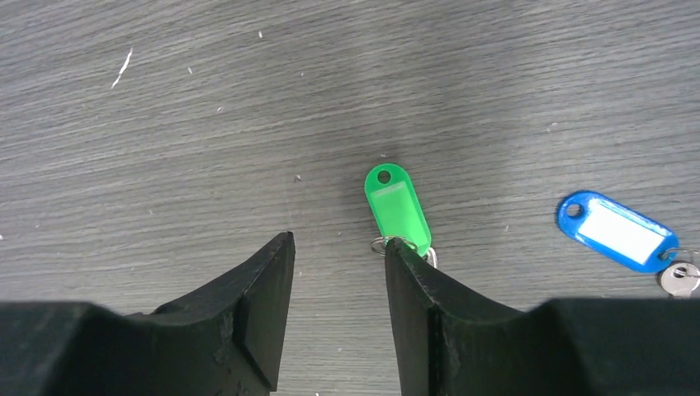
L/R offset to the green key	24 millimetres to the right
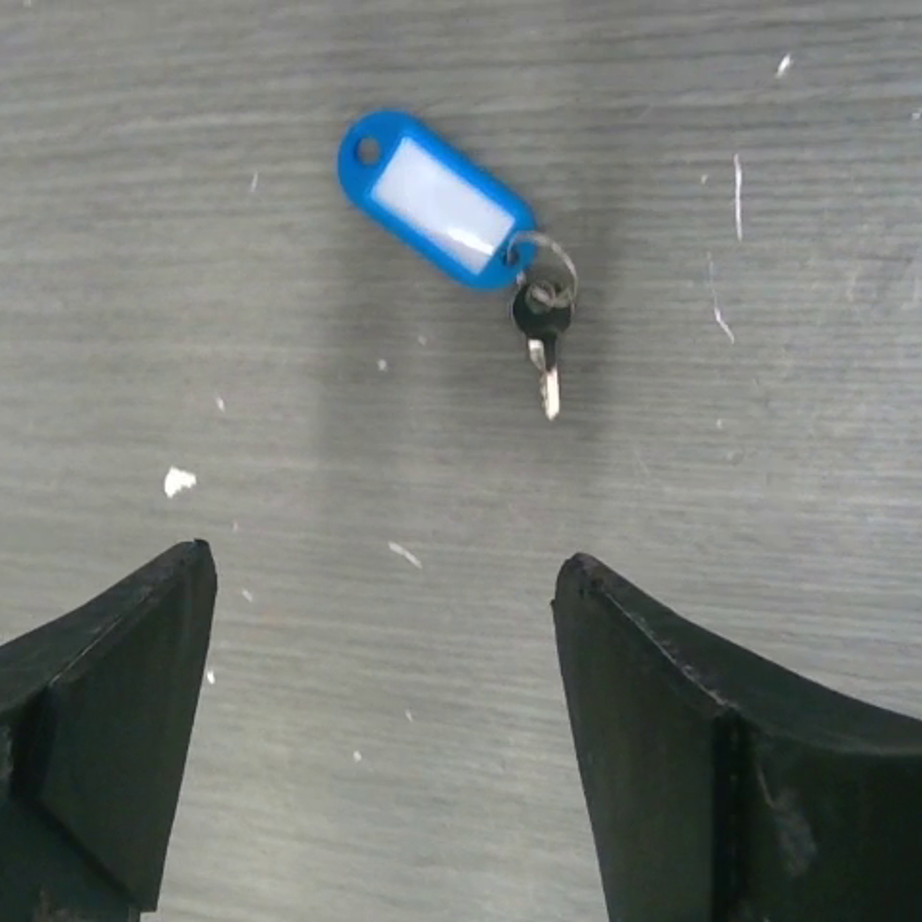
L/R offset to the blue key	6 millimetres to the right
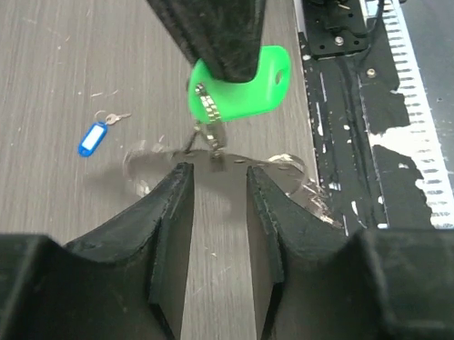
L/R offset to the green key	9 millimetres to the right
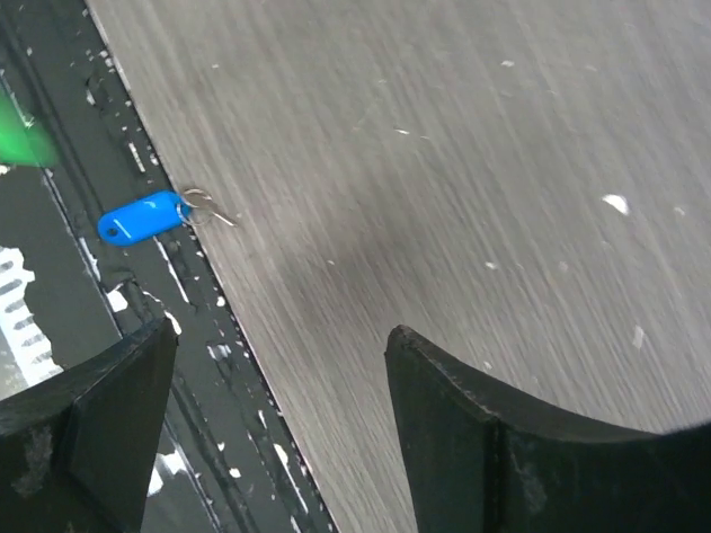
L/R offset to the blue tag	69 millimetres to the left
